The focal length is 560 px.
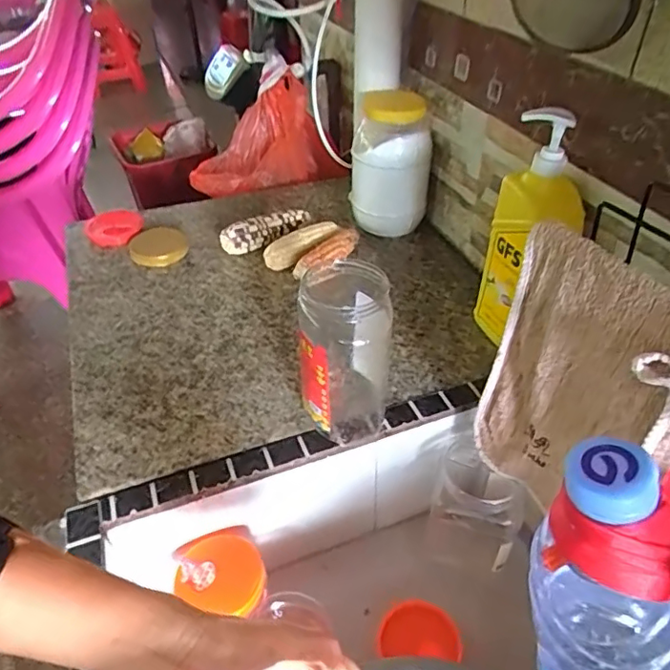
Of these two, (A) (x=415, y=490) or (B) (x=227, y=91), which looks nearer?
(A) (x=415, y=490)

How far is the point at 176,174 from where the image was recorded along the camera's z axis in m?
1.394

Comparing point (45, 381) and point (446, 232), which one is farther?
point (45, 381)

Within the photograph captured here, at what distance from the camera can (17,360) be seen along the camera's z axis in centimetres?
163.6

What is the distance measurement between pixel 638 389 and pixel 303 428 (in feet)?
1.116

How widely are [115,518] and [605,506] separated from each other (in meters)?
0.481

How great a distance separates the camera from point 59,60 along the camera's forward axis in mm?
1164

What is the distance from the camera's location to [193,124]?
59.39 inches

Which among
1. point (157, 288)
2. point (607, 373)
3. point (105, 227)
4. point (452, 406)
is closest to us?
point (607, 373)

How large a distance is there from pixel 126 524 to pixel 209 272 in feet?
1.350

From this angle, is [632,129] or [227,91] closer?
[632,129]

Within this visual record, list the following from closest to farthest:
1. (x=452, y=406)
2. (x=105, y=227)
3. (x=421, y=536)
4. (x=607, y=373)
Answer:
(x=607, y=373) → (x=452, y=406) → (x=421, y=536) → (x=105, y=227)

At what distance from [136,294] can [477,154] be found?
51.9 centimetres

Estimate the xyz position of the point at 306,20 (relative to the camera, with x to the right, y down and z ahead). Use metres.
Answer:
(-0.061, -0.682, 1.217)

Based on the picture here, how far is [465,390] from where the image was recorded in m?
0.662

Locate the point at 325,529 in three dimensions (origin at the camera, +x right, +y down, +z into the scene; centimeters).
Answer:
(-1.1, 23.8, 68.9)

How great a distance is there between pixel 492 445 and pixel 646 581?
0.394m

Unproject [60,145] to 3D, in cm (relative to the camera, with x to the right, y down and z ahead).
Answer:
(-61.6, -42.5, 126.1)

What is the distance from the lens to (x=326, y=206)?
98.4 centimetres

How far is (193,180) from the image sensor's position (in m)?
1.084

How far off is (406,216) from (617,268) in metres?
0.530

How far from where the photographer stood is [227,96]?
1672mm

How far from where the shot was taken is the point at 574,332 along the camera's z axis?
44.2cm
